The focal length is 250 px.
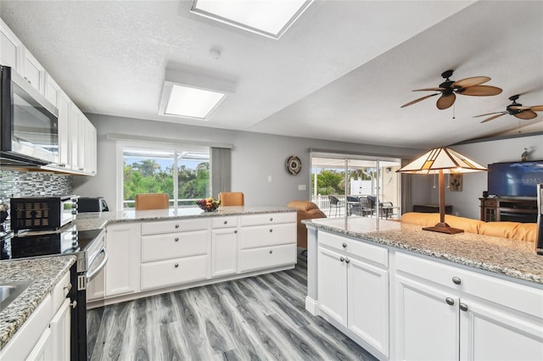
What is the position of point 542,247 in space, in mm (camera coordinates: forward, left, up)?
(1163, -1254, -312)

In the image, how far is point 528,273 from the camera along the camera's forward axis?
96 centimetres

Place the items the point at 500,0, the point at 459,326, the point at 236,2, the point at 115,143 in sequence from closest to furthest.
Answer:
the point at 459,326 → the point at 236,2 → the point at 500,0 → the point at 115,143

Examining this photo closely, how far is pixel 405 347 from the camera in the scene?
4.74 feet

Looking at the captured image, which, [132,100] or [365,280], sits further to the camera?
[132,100]

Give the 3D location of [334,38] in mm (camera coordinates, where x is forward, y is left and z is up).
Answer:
(1928, -485, 1090)

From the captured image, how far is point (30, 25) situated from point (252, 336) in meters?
2.76

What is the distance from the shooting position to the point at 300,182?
577cm

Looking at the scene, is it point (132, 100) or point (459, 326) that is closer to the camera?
point (459, 326)

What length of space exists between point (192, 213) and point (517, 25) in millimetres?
3941

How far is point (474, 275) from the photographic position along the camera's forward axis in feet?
3.73

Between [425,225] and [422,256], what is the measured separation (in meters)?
0.95

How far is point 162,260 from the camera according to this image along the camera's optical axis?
267 centimetres

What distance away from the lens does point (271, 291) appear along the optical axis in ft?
9.17

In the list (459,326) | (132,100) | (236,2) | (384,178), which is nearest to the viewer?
(459,326)

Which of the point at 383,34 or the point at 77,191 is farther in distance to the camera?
the point at 77,191

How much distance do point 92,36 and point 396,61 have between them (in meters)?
3.11

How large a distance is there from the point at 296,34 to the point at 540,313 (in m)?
2.04

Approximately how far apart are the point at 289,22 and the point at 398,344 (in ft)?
6.80

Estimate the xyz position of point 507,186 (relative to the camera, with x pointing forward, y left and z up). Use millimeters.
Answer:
(6004, -5644, -152)

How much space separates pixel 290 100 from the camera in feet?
10.8

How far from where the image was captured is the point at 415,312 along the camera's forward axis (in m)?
1.39

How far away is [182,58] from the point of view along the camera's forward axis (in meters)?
2.20
